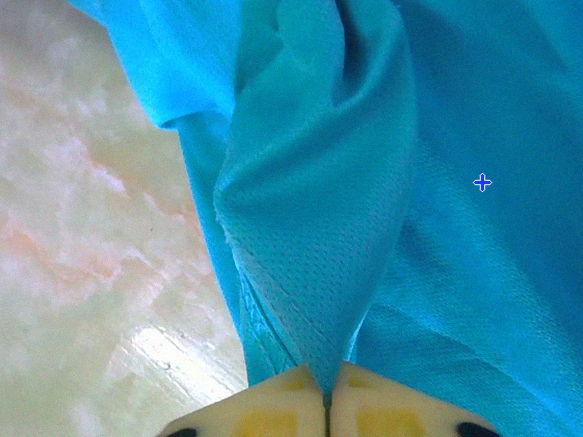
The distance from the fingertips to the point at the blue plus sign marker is 3.3 inches.
